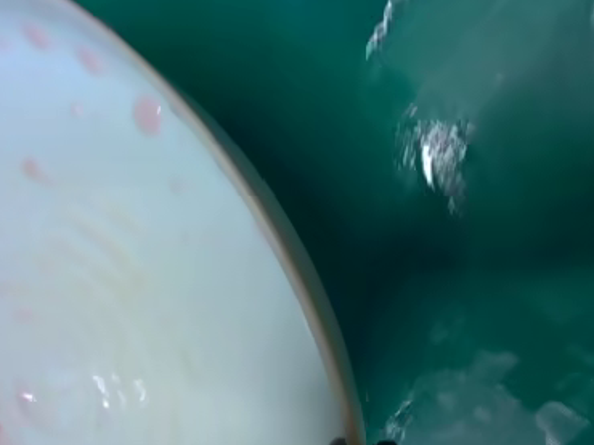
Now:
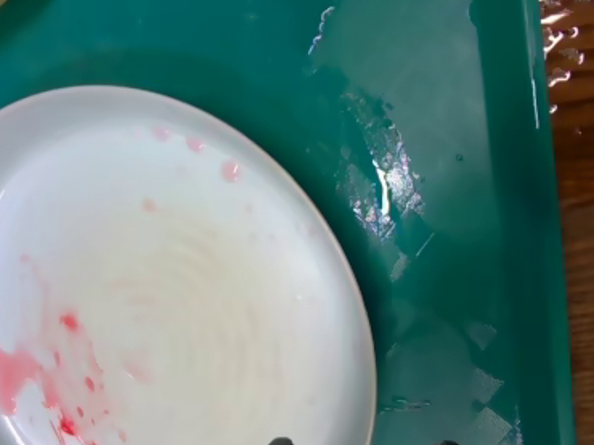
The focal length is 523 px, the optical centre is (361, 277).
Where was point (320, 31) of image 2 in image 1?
[384, 20]
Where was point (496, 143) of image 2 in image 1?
out of view
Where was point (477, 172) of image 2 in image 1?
[582, 226]
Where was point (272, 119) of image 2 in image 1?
[313, 134]
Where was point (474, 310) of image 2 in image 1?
[556, 398]
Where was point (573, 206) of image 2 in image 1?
out of view
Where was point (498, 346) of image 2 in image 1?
[583, 444]
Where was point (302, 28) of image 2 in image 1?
[361, 15]
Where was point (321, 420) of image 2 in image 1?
out of view
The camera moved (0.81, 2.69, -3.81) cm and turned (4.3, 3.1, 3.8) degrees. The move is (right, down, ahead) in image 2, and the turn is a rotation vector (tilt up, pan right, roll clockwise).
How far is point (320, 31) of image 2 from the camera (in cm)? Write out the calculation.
In image 1: (384, 20)
Lens distortion: small
With the camera's turn undone = (384, 20) rotated by (-4.3, -3.1, -3.8) degrees = (340, 67)
Shift in y = 67 - 31 = 36 px
Pixels from centre = 67 - 277 = -210 px
Depth = (focal length * move down - pixels from centre * move ahead) / shift = (523 * 2.69 - (-210) * (-3.81)) / 36 = (1406.87 - 800.1) / 36 = 606.77 / 36 = 16.9 cm
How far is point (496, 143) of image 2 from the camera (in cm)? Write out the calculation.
In image 1: out of view, so can't triangulate
Depth: about 16.0 cm
